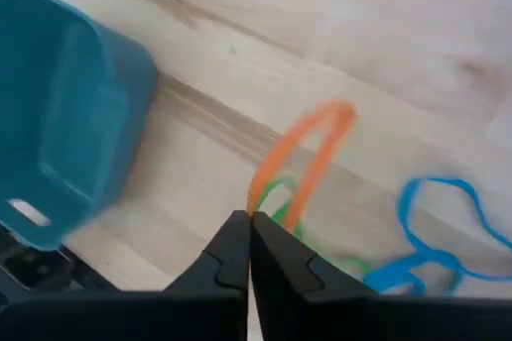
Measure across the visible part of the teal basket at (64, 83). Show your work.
Real span ≈ 16.2 cm
Edge pixels: (12, 231), (81, 13)
Span in pixels = √((81 - 12)² + (231 - 13)²) = 229 px
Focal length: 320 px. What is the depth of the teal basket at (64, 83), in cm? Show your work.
Distance = focal length · real span / span in pixels = 320 · 16.2 / 229 = 22.6 cm
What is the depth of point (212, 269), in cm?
6.5
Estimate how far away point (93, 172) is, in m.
0.26
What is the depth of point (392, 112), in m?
0.17
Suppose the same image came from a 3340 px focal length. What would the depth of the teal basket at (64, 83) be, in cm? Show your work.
Distance = focal length · real span / span in pixels = 3340 · 16.2 / 229 = 236.3 cm
